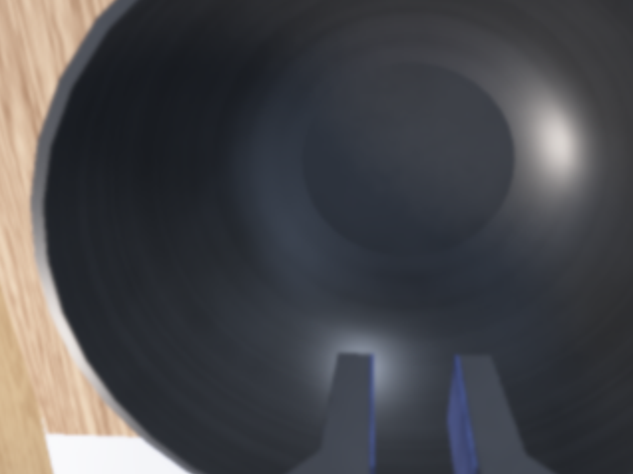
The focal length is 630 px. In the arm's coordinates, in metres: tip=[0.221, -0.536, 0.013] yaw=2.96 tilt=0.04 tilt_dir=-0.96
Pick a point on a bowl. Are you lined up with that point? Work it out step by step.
Bowl: pixel (424, 184)
Going straight down, the gripper lands at: (403, 160)
Offset right in the image ≈ 0.009 m
Offset up in the image ≈ -0.010 m
Image right, in the arm's axes = (cos(yaw), sin(yaw)) = (cos(2.96), sin(2.96)) = (-0.984, 0.181)
Image up, in the arm's axes = (-sin(yaw), cos(yaw)) = (-0.181, -0.984)
Move = offset right * image right + offset up * image up = 0.009 * (-0.984, 0.181) + (-0.010) * (-0.181, -0.984) = (-0.007, 0.011) m
Target = tip + move = (0.221, -0.536) + (-0.007, 0.011) = (0.214, -0.525) m
Distance to move = sqrt((-0.007)^2 + 0.011^2) = 0.013 m
Lined up (within 0.02 m)? 0.013 < 0.02, so yes
